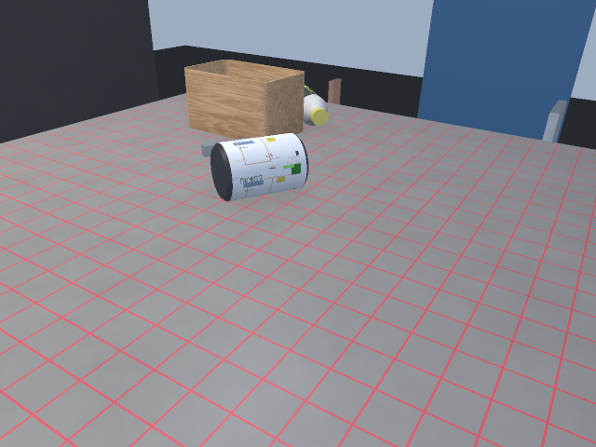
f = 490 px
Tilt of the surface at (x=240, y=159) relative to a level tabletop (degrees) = 48
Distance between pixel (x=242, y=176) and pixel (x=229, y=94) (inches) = 11
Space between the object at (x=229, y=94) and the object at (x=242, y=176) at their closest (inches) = 5
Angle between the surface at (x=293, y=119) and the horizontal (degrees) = 90
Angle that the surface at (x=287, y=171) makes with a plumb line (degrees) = 4
